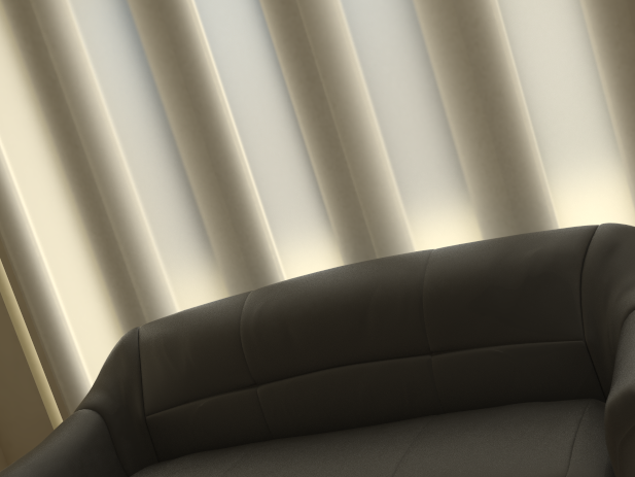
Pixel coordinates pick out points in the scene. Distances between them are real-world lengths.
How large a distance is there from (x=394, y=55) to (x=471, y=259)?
78cm

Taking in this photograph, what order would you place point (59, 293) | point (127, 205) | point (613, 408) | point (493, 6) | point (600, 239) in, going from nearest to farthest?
1. point (613, 408)
2. point (600, 239)
3. point (493, 6)
4. point (127, 205)
5. point (59, 293)

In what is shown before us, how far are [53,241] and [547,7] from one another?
229cm

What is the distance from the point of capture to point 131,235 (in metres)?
3.83

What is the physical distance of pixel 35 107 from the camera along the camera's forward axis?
385 centimetres

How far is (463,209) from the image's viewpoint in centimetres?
323

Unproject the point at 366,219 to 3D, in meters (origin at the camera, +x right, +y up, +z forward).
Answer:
(0.18, 0.07, 3.39)

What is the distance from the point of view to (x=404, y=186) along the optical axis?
130 inches

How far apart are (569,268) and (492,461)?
0.70 metres

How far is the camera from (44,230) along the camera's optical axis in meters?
4.00

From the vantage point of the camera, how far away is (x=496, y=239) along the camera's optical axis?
2975mm

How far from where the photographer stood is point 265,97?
342cm

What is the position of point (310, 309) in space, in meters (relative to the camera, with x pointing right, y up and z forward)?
(-0.02, -0.24, 3.15)

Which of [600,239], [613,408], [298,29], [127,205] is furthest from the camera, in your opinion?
[127,205]

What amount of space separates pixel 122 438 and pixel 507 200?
1676 millimetres

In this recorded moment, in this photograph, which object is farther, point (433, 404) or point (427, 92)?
point (427, 92)

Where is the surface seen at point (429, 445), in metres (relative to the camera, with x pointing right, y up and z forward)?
(0.32, -0.60, 2.63)

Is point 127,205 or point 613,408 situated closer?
point 613,408

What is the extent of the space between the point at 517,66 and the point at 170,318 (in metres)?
1.61

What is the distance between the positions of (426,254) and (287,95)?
817mm

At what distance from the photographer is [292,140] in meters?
3.42

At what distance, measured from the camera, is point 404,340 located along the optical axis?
9.77 ft

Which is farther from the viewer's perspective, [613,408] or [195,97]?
[195,97]
